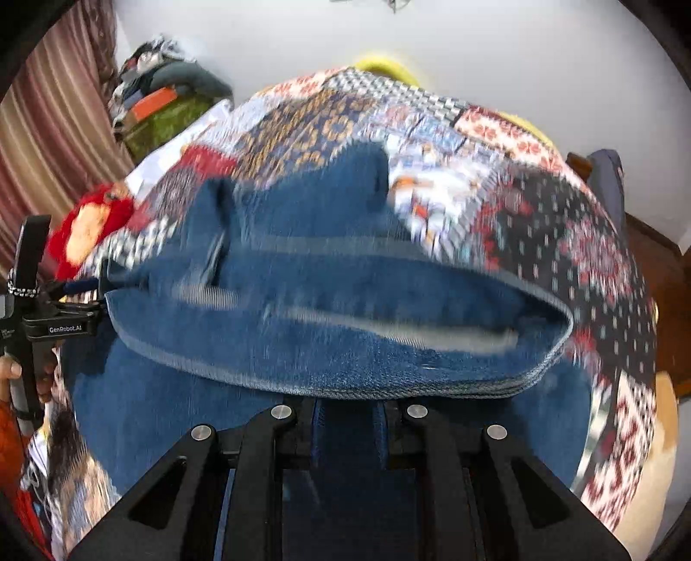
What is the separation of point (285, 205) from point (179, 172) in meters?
0.366

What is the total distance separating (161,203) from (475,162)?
1.574 feet

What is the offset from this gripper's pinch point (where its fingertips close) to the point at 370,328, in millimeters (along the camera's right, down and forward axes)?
(11, -17, 10)

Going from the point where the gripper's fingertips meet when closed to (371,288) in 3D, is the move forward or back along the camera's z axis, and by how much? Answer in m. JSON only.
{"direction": "forward", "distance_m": 0.021}

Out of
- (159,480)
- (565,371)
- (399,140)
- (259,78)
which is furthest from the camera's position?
(259,78)

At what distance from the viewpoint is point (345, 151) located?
0.538 ft

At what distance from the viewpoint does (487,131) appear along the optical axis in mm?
314

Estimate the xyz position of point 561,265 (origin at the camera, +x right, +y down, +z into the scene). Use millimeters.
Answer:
(184, -22, 173)

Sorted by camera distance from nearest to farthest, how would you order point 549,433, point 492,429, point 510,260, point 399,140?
1. point 492,429
2. point 549,433
3. point 510,260
4. point 399,140

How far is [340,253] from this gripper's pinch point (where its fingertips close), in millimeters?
64

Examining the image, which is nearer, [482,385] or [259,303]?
[482,385]

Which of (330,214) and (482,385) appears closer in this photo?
(482,385)

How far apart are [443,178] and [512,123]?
0.301 metres

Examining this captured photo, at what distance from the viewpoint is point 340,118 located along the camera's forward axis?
1.081 ft

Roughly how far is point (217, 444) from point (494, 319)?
155mm

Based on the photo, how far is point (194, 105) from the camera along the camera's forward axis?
104.6 centimetres

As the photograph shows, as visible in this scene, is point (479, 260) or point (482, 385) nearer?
point (482, 385)

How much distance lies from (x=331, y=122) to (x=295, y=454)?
393 millimetres

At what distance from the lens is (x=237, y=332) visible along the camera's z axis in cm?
14.0

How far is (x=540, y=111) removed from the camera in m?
0.720

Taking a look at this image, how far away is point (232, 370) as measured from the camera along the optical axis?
4.92 inches

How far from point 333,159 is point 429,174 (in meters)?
0.093

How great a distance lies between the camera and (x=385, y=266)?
0.499 ft

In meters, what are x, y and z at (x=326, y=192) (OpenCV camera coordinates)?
(-0.014, -0.062, 0.158)

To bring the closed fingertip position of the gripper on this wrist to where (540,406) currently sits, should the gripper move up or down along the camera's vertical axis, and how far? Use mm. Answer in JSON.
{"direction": "down", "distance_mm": 31}

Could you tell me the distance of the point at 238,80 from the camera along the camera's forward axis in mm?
1041

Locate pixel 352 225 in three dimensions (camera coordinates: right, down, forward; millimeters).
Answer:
(3, -38, 148)
